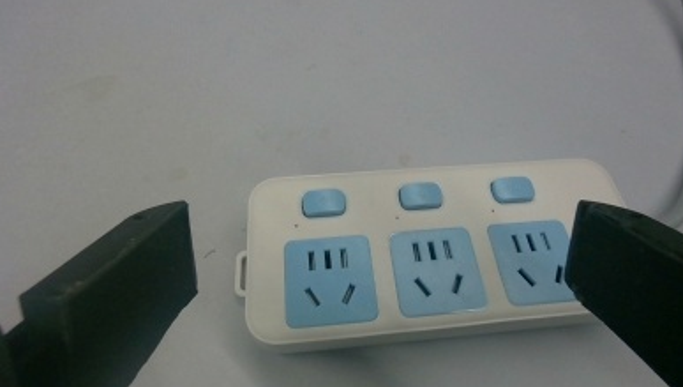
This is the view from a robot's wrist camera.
Input: does the point at <272, 257> exceed 9 centimeters in distance from the camera
Answer yes or no.
Output: Yes
Input: distance camera the point at <242, 297>
Output: Approximately 17.3 centimeters
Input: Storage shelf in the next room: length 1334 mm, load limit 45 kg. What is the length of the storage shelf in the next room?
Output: The storage shelf in the next room is 1334 mm long.
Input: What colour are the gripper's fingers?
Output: Black or very dark
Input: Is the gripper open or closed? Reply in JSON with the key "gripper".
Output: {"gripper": "open"}
Input: From where this photo was taken, how far away is the point at <168, 136>?
Output: Approximately 21.7 centimeters
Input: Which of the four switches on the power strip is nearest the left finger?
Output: There are only three switches; the leftmost one.
Input: Which one is farther, camera-wise: the white power strip at pixel <431, 251> or the point at <83, 48>?
Output: The point at <83, 48>
